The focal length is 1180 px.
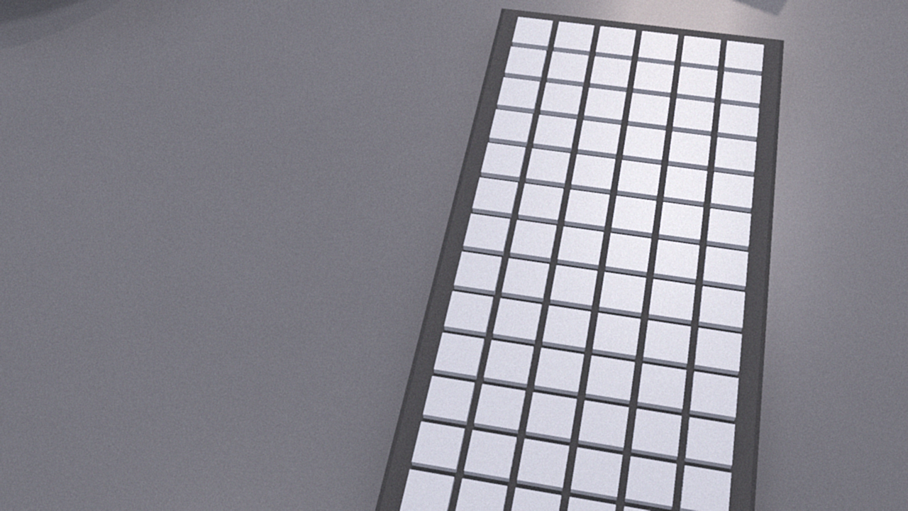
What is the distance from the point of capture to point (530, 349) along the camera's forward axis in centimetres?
44.2

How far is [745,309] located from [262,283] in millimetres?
194

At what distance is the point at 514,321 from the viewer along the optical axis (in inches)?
17.68

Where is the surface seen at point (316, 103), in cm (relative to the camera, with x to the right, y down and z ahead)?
(-6.3, -7.0, 53.9)

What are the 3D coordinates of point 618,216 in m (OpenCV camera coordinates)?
(0.067, -0.016, 0.475)

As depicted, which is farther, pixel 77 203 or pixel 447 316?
pixel 77 203

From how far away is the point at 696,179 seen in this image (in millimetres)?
484

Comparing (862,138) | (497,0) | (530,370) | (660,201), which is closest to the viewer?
(530,370)

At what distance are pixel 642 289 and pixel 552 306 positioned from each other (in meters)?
0.04

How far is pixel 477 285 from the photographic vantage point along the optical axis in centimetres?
45.9

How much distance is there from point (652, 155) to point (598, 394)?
115 millimetres

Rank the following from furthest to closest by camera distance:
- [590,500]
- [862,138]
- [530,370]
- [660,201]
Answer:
[862,138], [660,201], [530,370], [590,500]

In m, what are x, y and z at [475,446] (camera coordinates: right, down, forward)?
(0.008, 0.068, 0.420)

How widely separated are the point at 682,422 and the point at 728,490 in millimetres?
30

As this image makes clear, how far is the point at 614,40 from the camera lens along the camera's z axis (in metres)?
0.53

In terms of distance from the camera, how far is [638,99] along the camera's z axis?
51.0 cm

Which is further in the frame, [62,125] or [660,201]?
[62,125]

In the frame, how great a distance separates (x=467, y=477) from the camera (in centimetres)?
41.7

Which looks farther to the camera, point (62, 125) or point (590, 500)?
point (62, 125)

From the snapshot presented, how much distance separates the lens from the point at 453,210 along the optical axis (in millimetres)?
484

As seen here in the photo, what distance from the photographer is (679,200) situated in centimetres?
48.0
